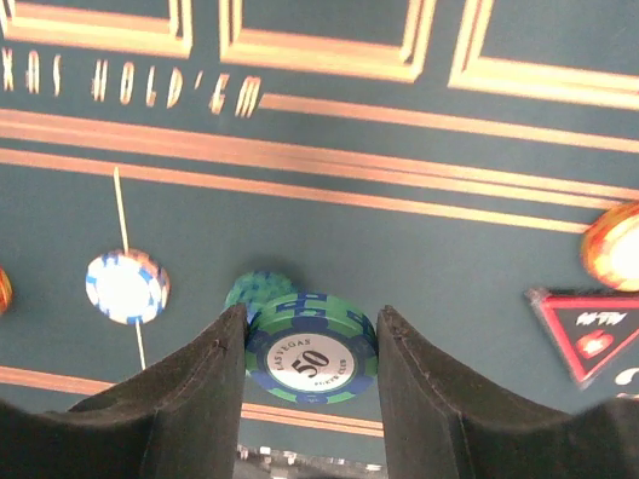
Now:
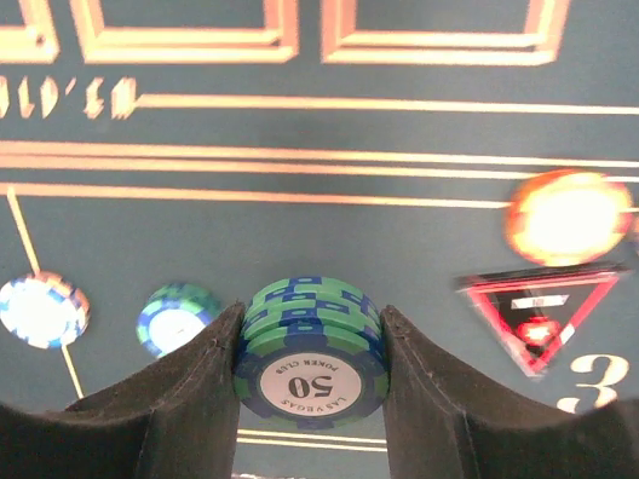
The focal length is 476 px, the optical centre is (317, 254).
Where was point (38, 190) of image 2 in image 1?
[143, 174]
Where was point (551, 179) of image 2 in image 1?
[634, 211]
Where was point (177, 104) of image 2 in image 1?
[299, 107]
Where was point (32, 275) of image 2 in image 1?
[122, 251]
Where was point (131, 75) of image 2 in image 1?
[257, 75]
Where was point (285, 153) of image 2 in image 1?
[392, 162]
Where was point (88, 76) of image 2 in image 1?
[217, 73]
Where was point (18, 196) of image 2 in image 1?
[122, 178]
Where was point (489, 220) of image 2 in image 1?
[569, 241]
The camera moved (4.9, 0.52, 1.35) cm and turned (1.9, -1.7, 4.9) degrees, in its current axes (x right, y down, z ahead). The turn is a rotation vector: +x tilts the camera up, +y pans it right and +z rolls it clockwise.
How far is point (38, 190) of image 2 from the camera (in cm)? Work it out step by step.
Same point in image 1: (143, 174)
Lens distortion: small
Without the rotation = (143, 174) rotated by (-1.9, 1.7, -4.9) degrees = (154, 205)
Shift in x = 154 - 38 = 116 px
Pixels from centre = 154 - 317 = -163 px
Depth = (focal length * move right - pixels from centre * move ahead) / shift = (476 * 4.9 - (-163) * 1.35) / 116 = (2332.4 - (-220.05)) / 116 = 2552.45 / 116 = 22.0 cm
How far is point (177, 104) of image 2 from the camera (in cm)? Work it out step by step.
Same point in image 1: (299, 107)
Lens distortion: small
Without the rotation = (299, 107) rotated by (-1.9, 1.7, -4.9) degrees = (302, 126)
Shift in x = 302 - 177 = 125 px
Pixels from centre = 302 - 317 = -15 px
Depth = (focal length * move right - pixels from centre * move ahead) / shift = (476 * 4.9 - (-15) * 1.35) / 125 = (2332.4 - (-20.25)) / 125 = 2352.65 / 125 = 18.8 cm
